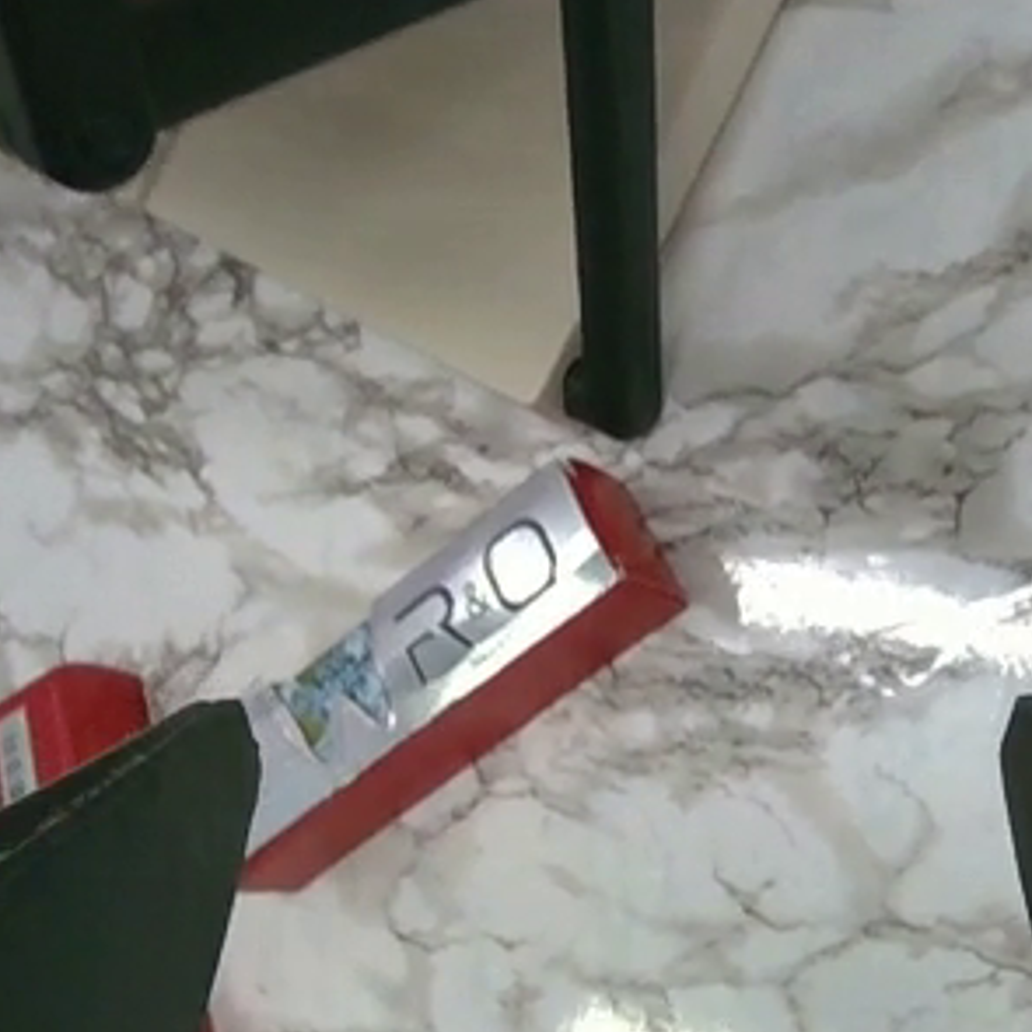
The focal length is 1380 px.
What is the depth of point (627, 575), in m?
0.399
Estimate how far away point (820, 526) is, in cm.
41.5
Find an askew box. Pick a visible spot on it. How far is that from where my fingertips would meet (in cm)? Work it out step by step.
Where the fingertips would meet: at (621, 731), depth ≈ 14.9 cm
Askew box: at (554, 585), depth ≈ 40.7 cm
Ahead = object depth - fingertip depth = 40.7 - 14.9 = 25.8 cm
Right of the fingertips ≈ -3.0 cm
Down from the fingertips ≈ -0.9 cm
Total distance = √(ahead² + right² + down²) = √(25.8² + (-3.0)² + (-0.9)²) = 26.0 cm
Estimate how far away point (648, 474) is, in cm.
44.8
